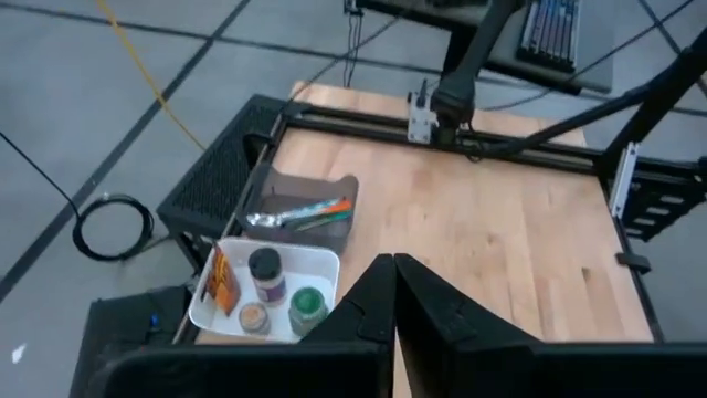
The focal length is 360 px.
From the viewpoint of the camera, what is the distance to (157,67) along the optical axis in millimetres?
2424

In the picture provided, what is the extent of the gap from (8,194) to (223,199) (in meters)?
1.43

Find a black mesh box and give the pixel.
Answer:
(221, 181)

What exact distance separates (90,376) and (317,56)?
7.720 feet

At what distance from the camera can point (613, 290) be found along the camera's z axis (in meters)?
0.63

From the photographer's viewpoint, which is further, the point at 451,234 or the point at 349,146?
the point at 349,146

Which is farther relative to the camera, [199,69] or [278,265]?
[199,69]

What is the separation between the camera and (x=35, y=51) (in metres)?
2.45

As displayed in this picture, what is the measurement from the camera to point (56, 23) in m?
2.69

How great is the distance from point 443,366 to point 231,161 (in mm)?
1152

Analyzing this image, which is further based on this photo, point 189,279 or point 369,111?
point 189,279

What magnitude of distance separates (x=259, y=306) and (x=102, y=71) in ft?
8.62

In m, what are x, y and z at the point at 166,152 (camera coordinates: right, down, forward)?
(-1.039, -0.277, 1.944)

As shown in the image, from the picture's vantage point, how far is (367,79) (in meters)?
2.47

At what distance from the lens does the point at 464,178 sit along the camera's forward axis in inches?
30.49

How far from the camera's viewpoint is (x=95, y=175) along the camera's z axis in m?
1.81

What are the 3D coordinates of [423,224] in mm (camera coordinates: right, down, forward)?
(130, 43, 693)

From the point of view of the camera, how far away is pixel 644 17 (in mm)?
3170
